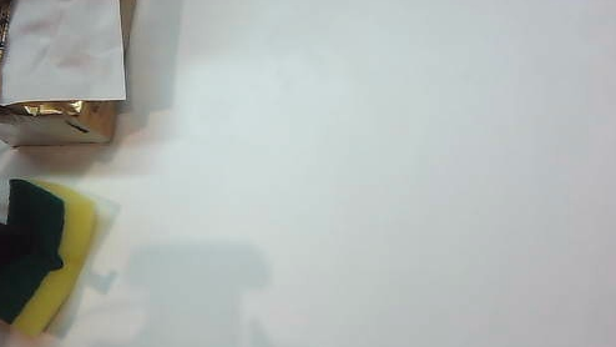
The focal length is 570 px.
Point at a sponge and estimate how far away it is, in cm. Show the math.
Location: (25, 292)
Edges: (3, 318), (63, 186)
Size in the image = √((63 - 3)² + (318 - 186)²) = 145 px
Physical size ≈ 10.4 cm
Distance from the camera = focal length × physical size / size in the image = 570 × 10.4 / 145 = 40.9 cm
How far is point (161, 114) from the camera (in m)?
0.405
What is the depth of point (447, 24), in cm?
33.3
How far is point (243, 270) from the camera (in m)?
0.353
